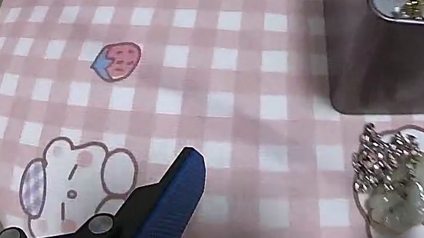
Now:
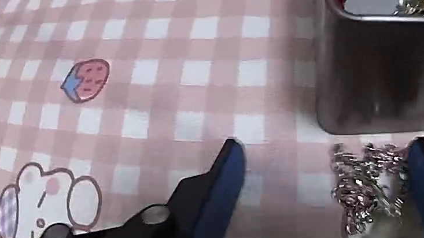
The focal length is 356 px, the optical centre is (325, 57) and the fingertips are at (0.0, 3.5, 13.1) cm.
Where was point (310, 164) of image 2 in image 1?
[327, 138]
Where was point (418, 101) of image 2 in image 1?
[413, 90]
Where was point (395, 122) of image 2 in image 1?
[394, 105]
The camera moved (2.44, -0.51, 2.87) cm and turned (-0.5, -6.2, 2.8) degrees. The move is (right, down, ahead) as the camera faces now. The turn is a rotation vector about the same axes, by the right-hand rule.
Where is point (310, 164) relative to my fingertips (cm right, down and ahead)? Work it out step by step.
In image 1: (327, 138)
Lens distortion: small
Corrected for the turn = (327, 138) rotated by (0.5, 6.2, -2.8) degrees = (370, 134)
Shift in x = 370 - 310 = 60 px
Pixels from centre = 370 - 325 = 45 px
Depth = (focal length * move right - pixels from centre * move ahead) / shift = (356 * 2.44 - 45 * 2.87) / 60 = (868.64 - 129.15) / 60 = 739.49 / 60 = 12.3 cm
Right of the camera = (x - centre x) * depth / focal length = (310 - 325) * 12.3 / 356 = -0.5 cm
Down from the camera = (y - centre y) * depth / focal length = (164 - 57) * 12.3 / 356 = 3.7 cm
From the fingertips = (right, down, depth) - fingertips = (-0.5, 3.7, 12.3) - (0.0, 3.5, 13.1) = (-0.5, 0.2, -0.8) cm
Is that point where the fingertips would close? yes
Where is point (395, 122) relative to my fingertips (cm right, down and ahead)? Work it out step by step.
In image 1: (394, 105)
Lens distortion: small
Corrected for the turn = (394, 105) rotated by (0.5, 6.2, -2.8) degrees = (437, 99)
Shift in x = 437 - 395 = 42 px
Pixels from centre = 437 - 325 = 112 px
Depth = (focal length * move right - pixels from centre * move ahead) / shift = (356 * 2.44 - 112 * 2.87) / 42 = (868.64 - 321.44) / 42 = 547.2 / 42 = 13.0 cm
Right of the camera = (x - centre x) * depth / focal length = (395 - 325) * 13.0 / 356 = 2.6 cm
Down from the camera = (y - centre y) * depth / focal length = (122 - 57) * 13.0 / 356 = 2.4 cm
From the fingertips = (right, down, depth) - fingertips = (2.6, 2.4, 13.0) - (0.0, 3.5, 13.1) = (2.6, -1.1, -0.1) cm
Is that point where the fingertips would close? maybe
